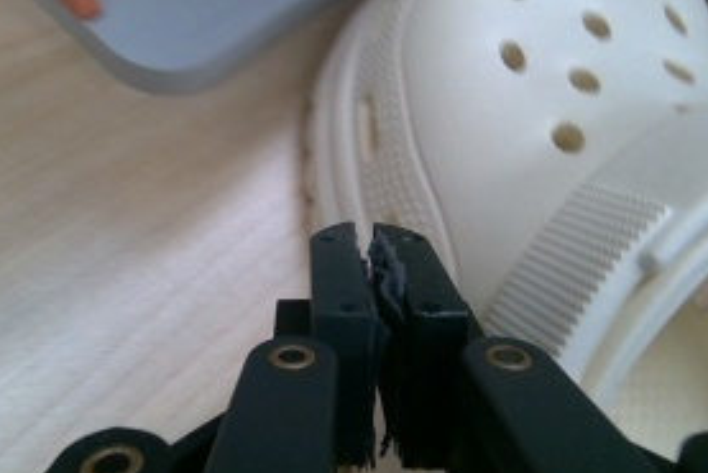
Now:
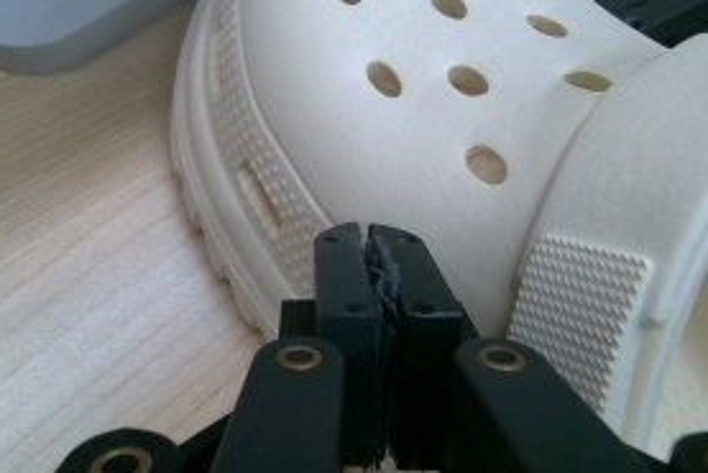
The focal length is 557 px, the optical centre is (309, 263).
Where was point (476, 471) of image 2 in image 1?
on the gripper
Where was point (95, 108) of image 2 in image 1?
[229, 127]
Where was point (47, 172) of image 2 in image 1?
[191, 187]
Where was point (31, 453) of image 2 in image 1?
hidden
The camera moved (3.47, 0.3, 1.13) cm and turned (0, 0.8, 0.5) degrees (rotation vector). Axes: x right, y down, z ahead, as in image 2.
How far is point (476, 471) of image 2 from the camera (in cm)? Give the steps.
Same point in image 1: it moves with the camera, so can't triangulate
Depth ≈ 7.3 cm
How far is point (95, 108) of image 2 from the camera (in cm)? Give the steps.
Same point in image 1: (229, 127)
Lens distortion: small
Without the rotation = (229, 127) rotated by (0, -0.8, -0.5) degrees = (220, 127)
Shift in x = 220 - 95 = 125 px
Pixels from centre = 220 - 309 = -89 px
Depth = (focal length · move right - pixels from centre · move ahead) / shift = (557 · 3.47 - (-89) · 1.13) / 125 = (1932.79 - (-100.57)) / 125 = 2033.36 / 125 = 16.3 cm
